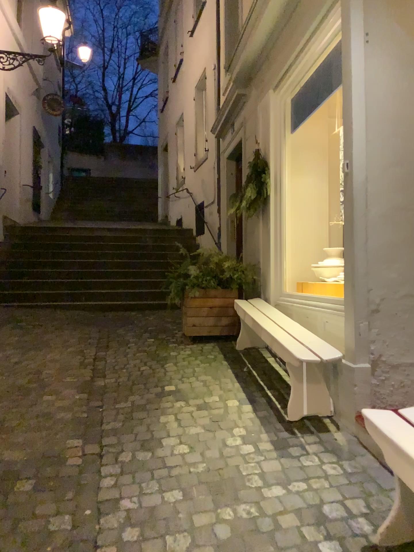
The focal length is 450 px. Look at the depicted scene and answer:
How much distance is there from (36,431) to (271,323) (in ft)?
5.82

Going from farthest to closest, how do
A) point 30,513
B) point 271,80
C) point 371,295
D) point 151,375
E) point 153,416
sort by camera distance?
point 271,80
point 151,375
point 153,416
point 371,295
point 30,513

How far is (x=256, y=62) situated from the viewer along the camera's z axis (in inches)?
173

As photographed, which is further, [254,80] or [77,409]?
[254,80]

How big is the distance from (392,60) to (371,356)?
174 centimetres

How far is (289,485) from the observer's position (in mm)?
2057

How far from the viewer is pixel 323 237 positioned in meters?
4.34

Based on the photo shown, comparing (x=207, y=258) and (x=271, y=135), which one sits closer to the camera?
(x=271, y=135)

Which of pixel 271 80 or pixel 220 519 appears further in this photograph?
pixel 271 80

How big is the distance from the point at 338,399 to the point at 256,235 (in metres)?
2.26

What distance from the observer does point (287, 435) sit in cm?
254

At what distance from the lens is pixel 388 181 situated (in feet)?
8.59

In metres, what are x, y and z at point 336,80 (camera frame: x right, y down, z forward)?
(0.95, -1.39, 3.32)

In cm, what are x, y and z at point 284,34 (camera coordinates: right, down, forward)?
(65, -196, 377)

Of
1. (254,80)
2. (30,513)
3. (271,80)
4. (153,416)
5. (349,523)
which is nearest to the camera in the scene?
(349,523)

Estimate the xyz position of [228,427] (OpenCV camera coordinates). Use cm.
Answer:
(13, 93, 268)

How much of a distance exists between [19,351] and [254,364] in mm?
2222

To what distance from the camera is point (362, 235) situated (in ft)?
8.65

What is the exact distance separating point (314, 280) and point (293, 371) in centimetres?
165

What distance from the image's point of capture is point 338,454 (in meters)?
2.29

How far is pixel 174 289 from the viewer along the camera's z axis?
471 cm

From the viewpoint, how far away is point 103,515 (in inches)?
75.2

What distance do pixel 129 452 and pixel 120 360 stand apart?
5.48 ft
